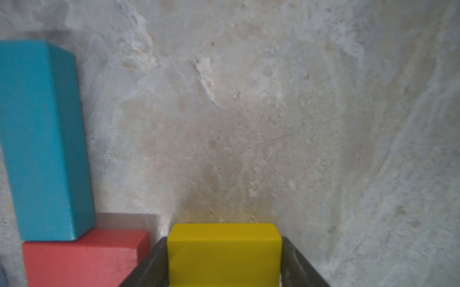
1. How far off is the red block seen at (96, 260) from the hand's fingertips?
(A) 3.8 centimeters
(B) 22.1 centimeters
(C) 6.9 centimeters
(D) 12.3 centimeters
C
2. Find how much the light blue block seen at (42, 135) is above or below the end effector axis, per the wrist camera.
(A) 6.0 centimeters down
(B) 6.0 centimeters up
B
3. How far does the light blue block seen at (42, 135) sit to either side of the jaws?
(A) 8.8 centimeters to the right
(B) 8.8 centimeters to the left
B
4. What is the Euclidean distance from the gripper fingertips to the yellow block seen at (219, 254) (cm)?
1.4 centimeters.
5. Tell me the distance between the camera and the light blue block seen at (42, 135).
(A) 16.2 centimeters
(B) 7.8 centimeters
B
